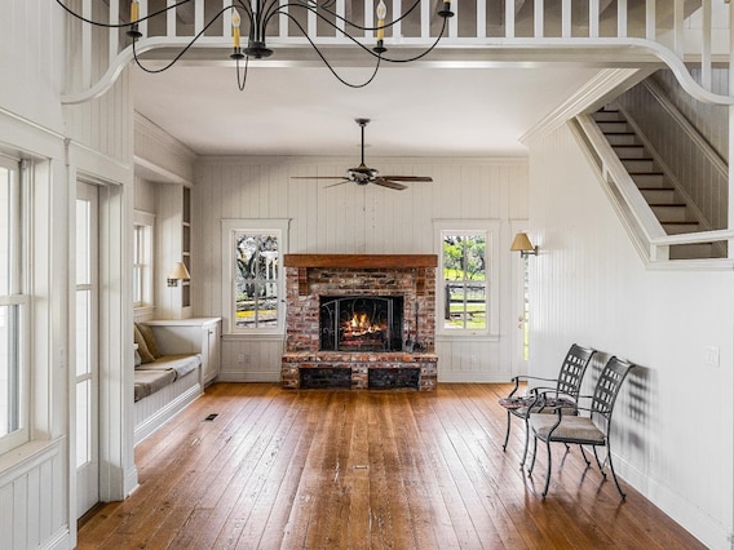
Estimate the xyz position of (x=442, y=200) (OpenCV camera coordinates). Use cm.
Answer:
(107, -105, 864)

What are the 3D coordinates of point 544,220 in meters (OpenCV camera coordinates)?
(1.95, -0.60, 6.72)

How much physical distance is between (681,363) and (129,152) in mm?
3983

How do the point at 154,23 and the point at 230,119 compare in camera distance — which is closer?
the point at 154,23

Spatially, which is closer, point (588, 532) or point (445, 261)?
point (588, 532)

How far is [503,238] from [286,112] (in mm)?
3879

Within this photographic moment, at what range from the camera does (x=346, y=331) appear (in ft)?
28.0

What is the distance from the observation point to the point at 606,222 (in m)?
5.02

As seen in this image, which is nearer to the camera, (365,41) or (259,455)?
(365,41)

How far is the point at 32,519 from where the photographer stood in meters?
3.00

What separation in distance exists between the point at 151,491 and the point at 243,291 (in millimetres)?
4680

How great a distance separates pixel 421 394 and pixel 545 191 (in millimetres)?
2995

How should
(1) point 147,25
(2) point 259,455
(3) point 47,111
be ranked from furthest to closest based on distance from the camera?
(2) point 259,455 > (1) point 147,25 > (3) point 47,111

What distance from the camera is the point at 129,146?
4.31 meters

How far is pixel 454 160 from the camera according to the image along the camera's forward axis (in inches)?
339

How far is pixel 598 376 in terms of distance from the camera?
519 cm

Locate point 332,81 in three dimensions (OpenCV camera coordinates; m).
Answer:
(-0.29, -1.64, 5.15)

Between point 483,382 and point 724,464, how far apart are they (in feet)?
17.2

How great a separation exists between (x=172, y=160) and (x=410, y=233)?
334 centimetres

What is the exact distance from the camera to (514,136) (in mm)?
7312

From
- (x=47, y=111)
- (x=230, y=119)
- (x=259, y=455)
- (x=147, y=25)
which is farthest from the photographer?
(x=230, y=119)

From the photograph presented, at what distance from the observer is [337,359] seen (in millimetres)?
8097

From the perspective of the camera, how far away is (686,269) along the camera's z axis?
152 inches
